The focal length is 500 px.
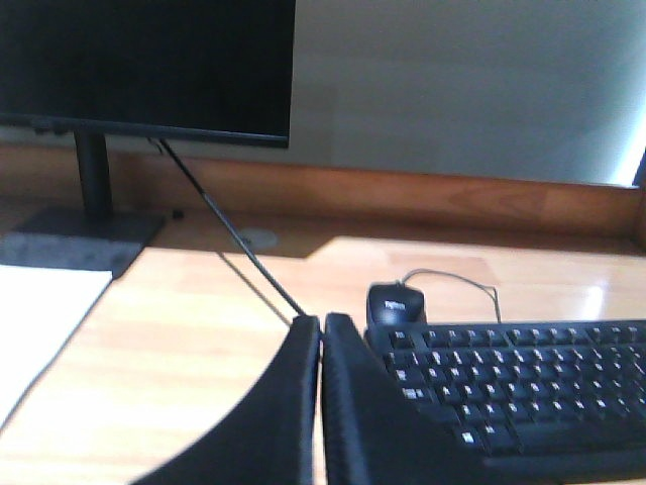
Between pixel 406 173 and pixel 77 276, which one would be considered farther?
pixel 406 173

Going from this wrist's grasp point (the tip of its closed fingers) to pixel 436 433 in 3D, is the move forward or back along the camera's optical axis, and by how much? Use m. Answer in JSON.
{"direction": "back", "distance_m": 0.050}

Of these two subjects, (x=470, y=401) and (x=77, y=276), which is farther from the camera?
(x=77, y=276)

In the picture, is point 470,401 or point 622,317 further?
point 622,317

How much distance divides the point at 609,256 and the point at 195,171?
61.5 centimetres

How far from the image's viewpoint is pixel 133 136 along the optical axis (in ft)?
1.840

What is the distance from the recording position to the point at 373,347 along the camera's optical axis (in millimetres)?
444

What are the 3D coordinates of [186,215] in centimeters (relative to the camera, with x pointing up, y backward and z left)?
(2.1, -73.0, 20.2)

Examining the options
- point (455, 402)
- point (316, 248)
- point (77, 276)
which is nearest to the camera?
point (455, 402)

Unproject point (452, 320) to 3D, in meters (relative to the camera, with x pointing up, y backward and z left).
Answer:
(-0.099, -0.536, -0.141)

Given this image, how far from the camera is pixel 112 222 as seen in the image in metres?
0.674

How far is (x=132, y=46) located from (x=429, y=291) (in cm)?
43.0

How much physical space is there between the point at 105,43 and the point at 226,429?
55.3 cm

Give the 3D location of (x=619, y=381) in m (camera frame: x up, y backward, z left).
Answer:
(-0.126, -0.414, -0.247)

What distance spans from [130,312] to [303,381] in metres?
0.463

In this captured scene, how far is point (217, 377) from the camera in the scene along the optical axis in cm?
42.1

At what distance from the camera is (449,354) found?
0.432 m

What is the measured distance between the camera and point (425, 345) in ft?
1.457

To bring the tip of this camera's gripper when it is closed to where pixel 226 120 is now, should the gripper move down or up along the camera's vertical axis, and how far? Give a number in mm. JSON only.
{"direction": "up", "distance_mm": 153}

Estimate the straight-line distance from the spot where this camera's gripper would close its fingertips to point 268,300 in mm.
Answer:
429

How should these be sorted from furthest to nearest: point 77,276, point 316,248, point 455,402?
1. point 316,248
2. point 77,276
3. point 455,402

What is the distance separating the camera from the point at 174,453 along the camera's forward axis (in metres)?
0.349

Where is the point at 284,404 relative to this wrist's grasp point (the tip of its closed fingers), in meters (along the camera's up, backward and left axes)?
(0.003, 0.044, 0.006)

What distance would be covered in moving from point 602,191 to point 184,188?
635mm

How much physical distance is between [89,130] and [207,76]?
14.8cm

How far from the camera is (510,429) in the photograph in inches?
14.23

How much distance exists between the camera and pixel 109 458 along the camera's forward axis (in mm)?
341
